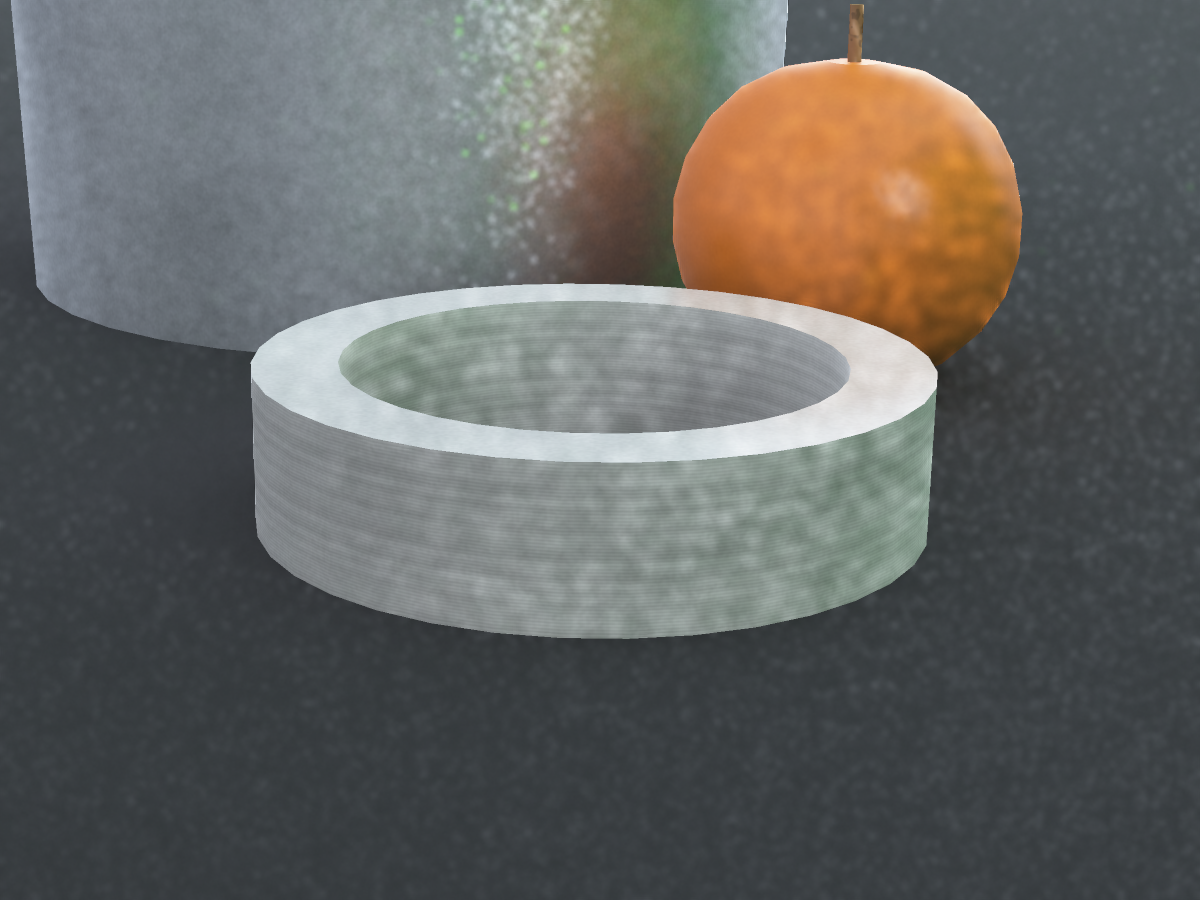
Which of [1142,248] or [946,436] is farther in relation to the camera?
[1142,248]

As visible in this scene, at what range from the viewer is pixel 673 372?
14.05 inches

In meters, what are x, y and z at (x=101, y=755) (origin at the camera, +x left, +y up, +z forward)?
(0.056, -0.035, 0.243)

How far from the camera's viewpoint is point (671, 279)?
16.95 inches

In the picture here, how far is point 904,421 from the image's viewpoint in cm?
29.4

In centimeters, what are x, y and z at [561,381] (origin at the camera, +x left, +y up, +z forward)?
(0.6, 1.1, 35.9)

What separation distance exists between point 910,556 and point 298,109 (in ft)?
0.514

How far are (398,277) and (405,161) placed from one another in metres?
0.022

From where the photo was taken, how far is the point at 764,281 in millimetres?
372

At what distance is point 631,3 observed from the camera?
15.94 inches

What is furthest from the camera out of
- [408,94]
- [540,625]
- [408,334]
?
[408,94]

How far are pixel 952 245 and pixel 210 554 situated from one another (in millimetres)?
141

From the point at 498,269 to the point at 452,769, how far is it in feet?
0.598

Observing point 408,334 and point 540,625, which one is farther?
point 408,334

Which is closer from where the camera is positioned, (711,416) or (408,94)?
(711,416)

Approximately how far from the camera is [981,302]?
379mm

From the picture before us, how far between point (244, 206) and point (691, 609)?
0.536 feet

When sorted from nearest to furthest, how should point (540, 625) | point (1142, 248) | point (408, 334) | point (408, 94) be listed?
point (540, 625)
point (408, 334)
point (408, 94)
point (1142, 248)

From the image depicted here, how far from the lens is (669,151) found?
42.1 cm

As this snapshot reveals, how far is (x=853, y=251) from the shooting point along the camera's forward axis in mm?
365

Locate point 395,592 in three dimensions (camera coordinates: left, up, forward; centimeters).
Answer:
(2.7, -1.9, 28.4)

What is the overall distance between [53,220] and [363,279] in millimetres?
77

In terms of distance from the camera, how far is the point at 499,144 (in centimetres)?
40.1
